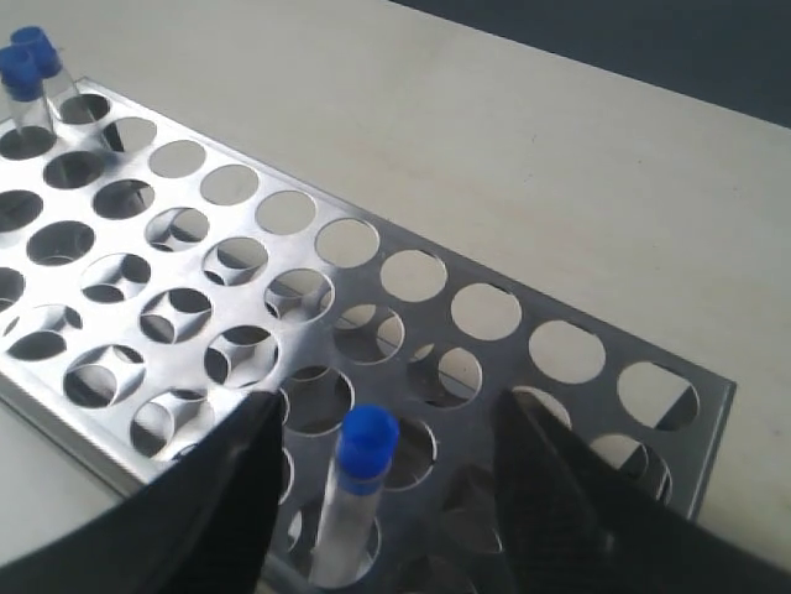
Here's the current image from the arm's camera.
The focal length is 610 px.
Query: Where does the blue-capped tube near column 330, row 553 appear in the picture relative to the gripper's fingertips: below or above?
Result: below
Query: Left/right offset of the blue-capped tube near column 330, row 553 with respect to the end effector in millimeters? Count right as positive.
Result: -13
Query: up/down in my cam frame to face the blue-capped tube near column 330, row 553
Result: down
